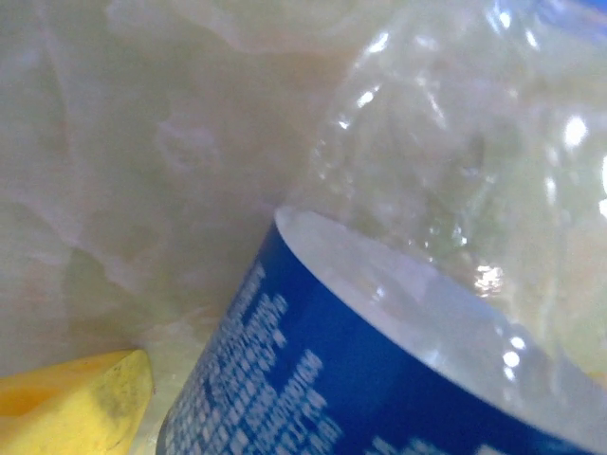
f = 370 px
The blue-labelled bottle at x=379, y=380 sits 5 centimetres from the gripper's fingertips.
